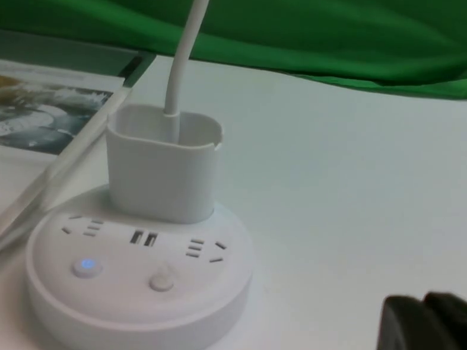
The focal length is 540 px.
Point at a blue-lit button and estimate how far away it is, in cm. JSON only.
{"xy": [86, 267], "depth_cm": 29.6}
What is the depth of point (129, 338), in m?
0.274
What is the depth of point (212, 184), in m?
0.340
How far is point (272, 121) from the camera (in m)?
0.523
